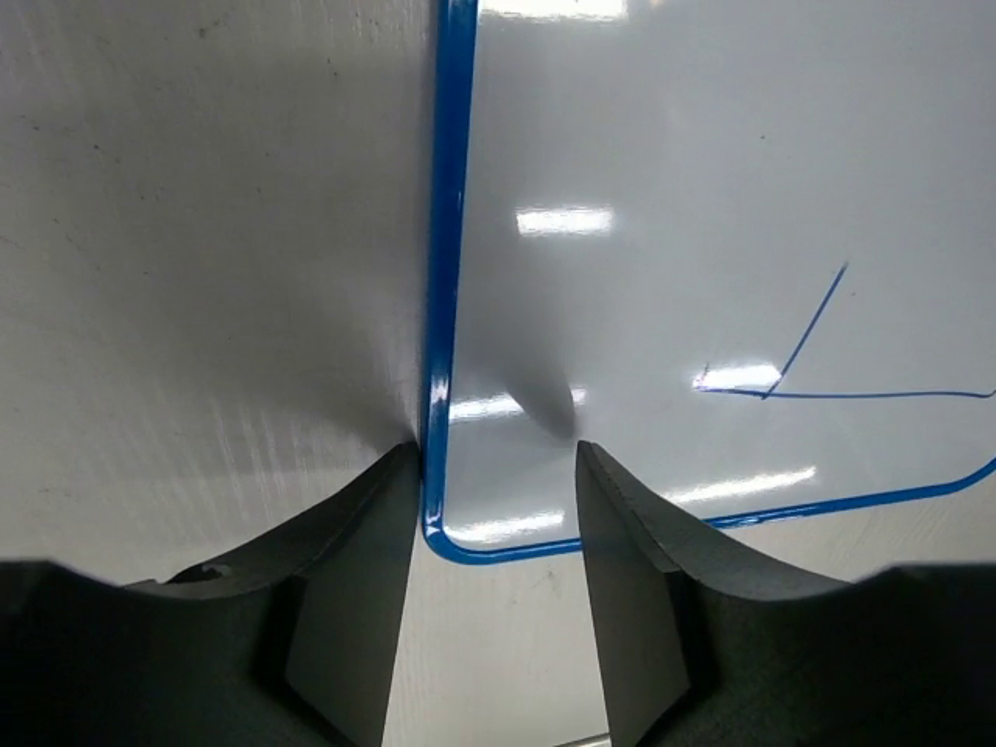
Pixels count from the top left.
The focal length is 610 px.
The lateral correction needed for the thin blue marker lines near <872, 396> is to the right.
The approach-axis offset between the TCP and the thin blue marker lines near <872, 396> is 2.8 centimetres.
